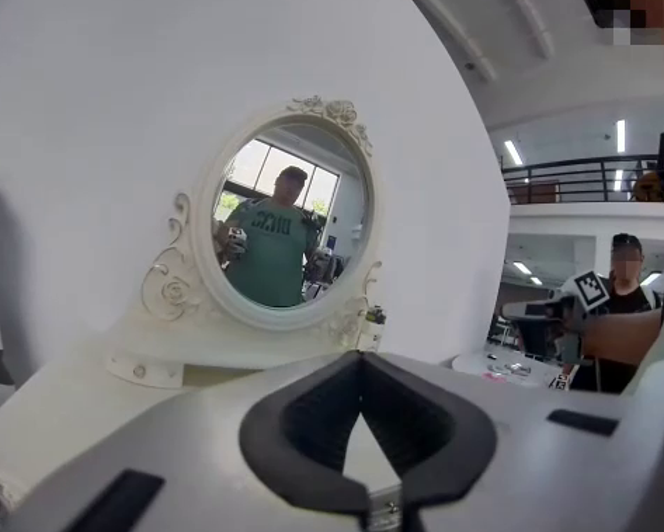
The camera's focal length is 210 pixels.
the surface at (465, 183) depth from viewpoint: 98.9 cm
Distance (the surface at (520, 322), the surface at (508, 82)): 594.3 cm
camera-to-surface at (341, 66) distance: 56.7 cm
